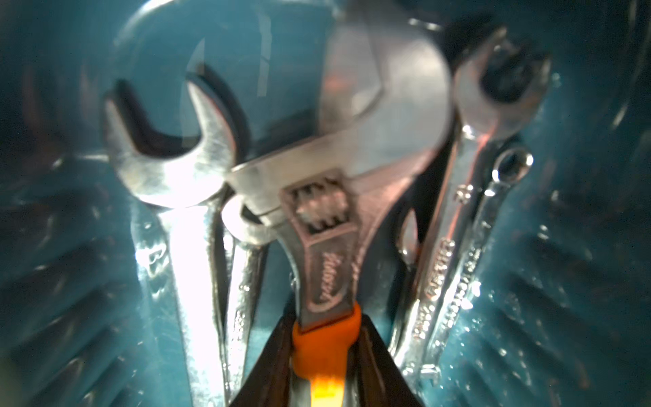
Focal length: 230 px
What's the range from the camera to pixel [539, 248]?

7.6 cm

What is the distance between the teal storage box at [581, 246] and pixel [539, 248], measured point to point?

1.0 cm

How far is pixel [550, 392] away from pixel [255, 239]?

10.3 cm

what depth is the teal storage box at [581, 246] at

6.6 cm

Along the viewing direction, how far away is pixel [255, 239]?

7.5 cm

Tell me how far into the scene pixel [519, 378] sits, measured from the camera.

8.0 cm

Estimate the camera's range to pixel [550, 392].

7.1 cm

